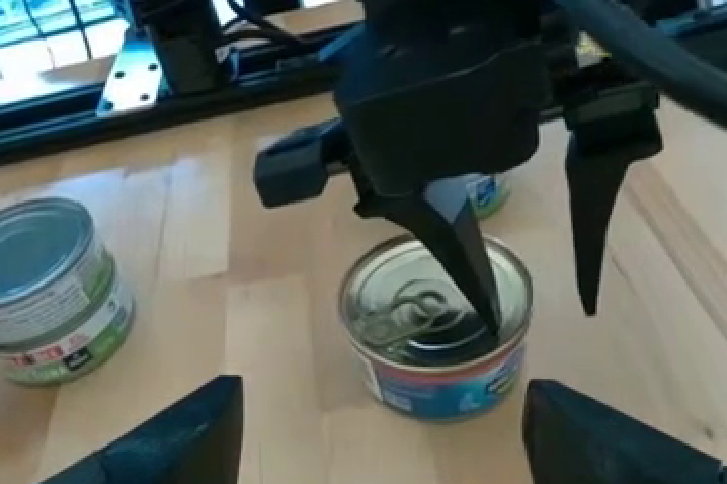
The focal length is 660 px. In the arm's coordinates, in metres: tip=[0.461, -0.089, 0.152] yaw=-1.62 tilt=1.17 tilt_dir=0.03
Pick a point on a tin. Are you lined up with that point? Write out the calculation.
Tin: at (438, 365)
Spot straight below the gripper: below the picture
Error right in the picture ≈ 0.013 m
Error up in the picture ≈ 0.108 m
Picture right, in the arm's axes = (cos(yaw), sin(yaw)) = (cos(-1.62), sin(-1.62)) = (-0.049, -0.999)
Picture up, in the arm's axes = (-sin(yaw), cos(yaw)) = (0.999, -0.049)
Move = error right × picture right + error up × picture up = 0.013 × (-0.049, -0.999) + 0.108 × (0.999, -0.049) = (0.107, -0.018) m
Goal = tip + move = (0.461, -0.089) + (0.107, -0.018) = (0.568, -0.107) m
Distance to move = √(0.107² + (-0.018)²) = 0.109 m
Lined up (within 0.02 m)? 0.109 ≥ 0.02, so no
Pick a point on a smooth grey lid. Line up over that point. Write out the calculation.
Smooth grey lid: at (25, 244)
Spot straight below the gripper: below the picture
Error right in the picture ≈ -0.187 m
Error up in the picture ≈ 0.200 m
Picture right, in the arm's axes = (cos(yaw), sin(yaw)) = (cos(-1.62), sin(-1.62)) = (-0.049, -0.999)
Picture up, in the arm's axes = (-sin(yaw), cos(yaw)) = (0.999, -0.049)
Move = error right × picture right + error up × picture up = -0.187 × (-0.049, -0.999) + 0.200 × (0.999, -0.049) = (0.209, 0.177) m
Goal = tip + move = (0.461, -0.089) + (0.209, 0.177) = (0.670, 0.088) m
Distance to move = √(0.209² + 0.177²) = 0.274 m
Already lined up (within 0.02 m)? 0.274 ≥ 0.02, so no
